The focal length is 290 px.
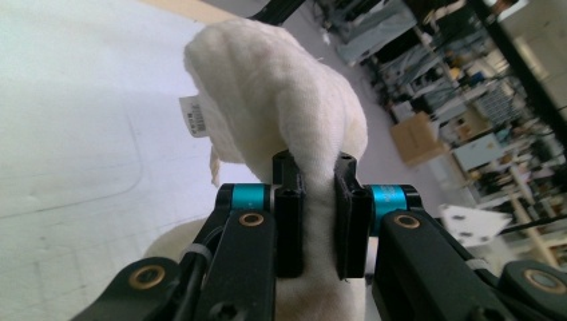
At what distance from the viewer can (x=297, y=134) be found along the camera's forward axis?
0.094 meters

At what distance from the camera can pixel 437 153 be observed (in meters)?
2.774

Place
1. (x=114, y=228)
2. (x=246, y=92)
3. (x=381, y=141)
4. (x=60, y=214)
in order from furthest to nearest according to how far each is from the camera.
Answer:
(x=381, y=141) > (x=114, y=228) > (x=60, y=214) > (x=246, y=92)

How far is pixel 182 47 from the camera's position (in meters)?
0.359

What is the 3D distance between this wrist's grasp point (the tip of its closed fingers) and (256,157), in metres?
0.023

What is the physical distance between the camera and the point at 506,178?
4126mm

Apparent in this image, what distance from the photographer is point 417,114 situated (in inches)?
110.74

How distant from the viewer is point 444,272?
0.054 metres

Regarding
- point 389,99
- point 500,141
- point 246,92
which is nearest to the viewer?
point 246,92

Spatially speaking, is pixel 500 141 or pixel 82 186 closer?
pixel 82 186

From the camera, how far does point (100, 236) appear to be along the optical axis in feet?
0.682

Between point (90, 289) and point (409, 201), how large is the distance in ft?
0.690

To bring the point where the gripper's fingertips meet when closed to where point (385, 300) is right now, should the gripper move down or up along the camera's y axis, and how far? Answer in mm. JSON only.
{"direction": "down", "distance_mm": 27}

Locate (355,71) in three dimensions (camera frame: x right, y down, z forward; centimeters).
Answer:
(75.9, -94.7, 308.3)

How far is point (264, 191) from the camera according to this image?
83 millimetres

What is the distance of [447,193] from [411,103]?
1290 millimetres

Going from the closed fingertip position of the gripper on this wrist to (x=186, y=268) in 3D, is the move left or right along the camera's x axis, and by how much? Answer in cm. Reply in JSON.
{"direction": "left", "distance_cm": 2.9}

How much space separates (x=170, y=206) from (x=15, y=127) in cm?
12.1

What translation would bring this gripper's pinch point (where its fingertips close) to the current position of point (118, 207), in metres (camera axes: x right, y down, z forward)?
(-0.138, 0.029, 0.111)

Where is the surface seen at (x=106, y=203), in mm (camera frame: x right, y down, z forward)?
(-135, 33, 219)

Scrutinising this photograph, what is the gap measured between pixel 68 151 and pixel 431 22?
3.428 metres

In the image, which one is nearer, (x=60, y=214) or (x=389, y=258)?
(x=389, y=258)

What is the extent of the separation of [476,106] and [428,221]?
484.2cm

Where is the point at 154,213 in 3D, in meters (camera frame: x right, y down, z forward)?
(-0.108, 0.044, 0.243)

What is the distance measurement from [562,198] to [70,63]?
5.190m

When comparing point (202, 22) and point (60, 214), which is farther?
point (202, 22)

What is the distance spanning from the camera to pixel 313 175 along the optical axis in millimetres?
90
